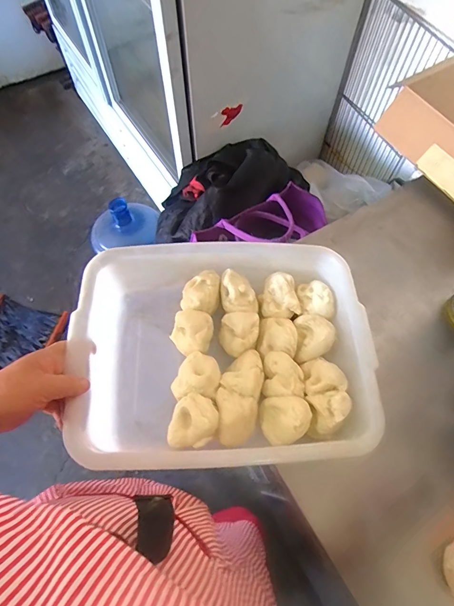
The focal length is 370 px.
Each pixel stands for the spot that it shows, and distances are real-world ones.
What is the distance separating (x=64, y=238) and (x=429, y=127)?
1.44 metres

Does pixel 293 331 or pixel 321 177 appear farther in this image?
pixel 321 177

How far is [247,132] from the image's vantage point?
42.01 inches

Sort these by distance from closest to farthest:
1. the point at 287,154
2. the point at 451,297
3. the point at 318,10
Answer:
the point at 451,297
the point at 318,10
the point at 287,154

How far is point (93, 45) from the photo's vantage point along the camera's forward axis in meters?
1.32

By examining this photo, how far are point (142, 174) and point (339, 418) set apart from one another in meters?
1.55

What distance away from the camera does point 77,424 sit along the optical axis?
1.307 feet

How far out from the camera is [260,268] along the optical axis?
54.3 centimetres

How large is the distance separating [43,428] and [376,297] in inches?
44.57

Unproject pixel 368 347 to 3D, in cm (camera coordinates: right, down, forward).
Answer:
(16.7, 5.2, 44.3)

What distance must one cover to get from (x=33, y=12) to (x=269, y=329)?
84.90 inches

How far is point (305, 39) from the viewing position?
36.66 inches

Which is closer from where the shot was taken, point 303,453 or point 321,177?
point 303,453

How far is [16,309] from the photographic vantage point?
1.10 metres

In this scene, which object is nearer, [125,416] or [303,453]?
[303,453]

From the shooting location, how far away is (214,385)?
469 mm

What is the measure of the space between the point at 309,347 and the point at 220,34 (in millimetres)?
733

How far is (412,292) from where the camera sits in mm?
597

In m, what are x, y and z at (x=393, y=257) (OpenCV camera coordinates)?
(0.282, -0.076, 0.631)

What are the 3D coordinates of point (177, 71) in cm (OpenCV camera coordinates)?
(-11.2, -51.9, 83.8)

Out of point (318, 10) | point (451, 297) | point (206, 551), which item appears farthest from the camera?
point (318, 10)

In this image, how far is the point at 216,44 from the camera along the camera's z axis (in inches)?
32.59

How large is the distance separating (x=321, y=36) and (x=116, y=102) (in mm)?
836
